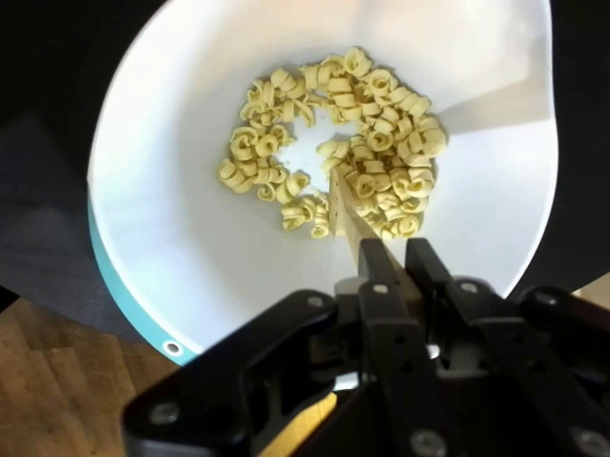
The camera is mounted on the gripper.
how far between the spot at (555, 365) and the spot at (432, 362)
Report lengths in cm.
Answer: ~2.3 cm.
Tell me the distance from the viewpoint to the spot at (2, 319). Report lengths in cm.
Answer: ~166.6 cm.
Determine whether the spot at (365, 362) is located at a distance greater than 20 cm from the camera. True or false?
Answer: False.
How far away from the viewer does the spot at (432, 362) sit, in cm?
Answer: ~9.1 cm.
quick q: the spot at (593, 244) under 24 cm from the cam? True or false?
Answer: False.
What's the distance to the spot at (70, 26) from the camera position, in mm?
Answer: ~425 mm.
